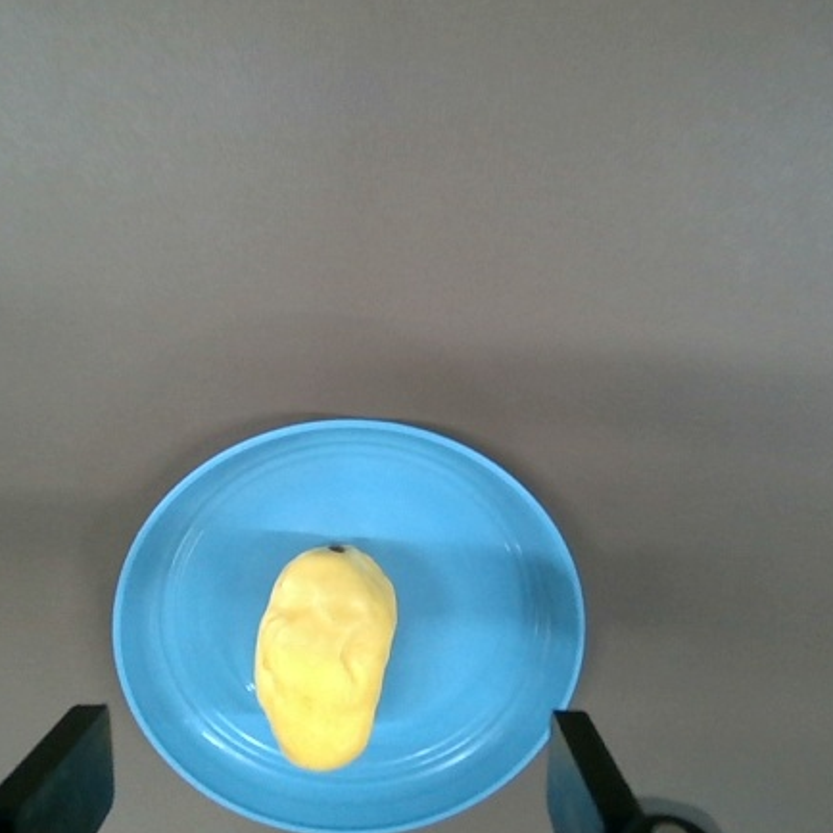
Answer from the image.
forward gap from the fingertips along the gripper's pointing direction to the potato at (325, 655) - 107 millimeters.
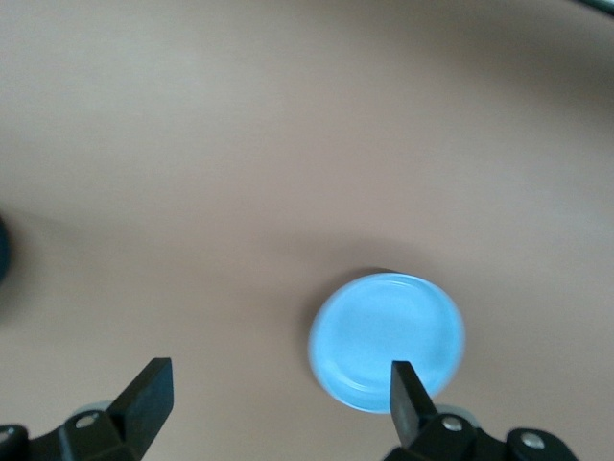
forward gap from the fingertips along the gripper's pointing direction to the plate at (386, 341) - 324 millimeters.
